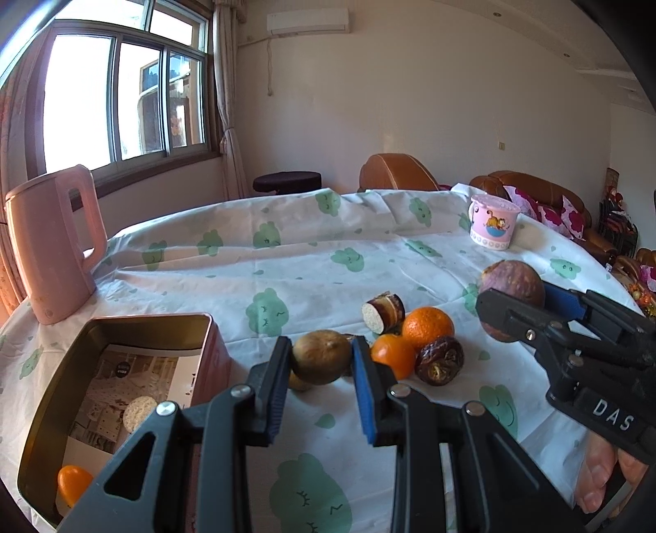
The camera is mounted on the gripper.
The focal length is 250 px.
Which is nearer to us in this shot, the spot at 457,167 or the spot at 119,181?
the spot at 119,181
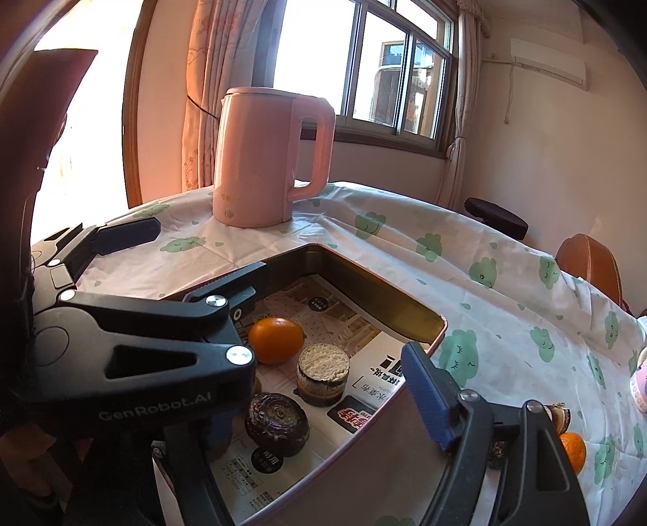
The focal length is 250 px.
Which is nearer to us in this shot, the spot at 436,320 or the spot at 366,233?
the spot at 436,320
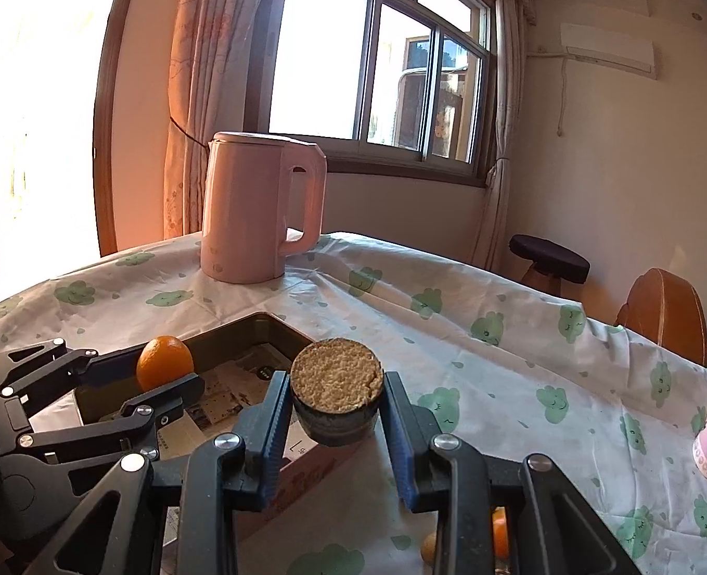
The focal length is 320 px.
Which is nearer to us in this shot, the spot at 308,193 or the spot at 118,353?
the spot at 118,353
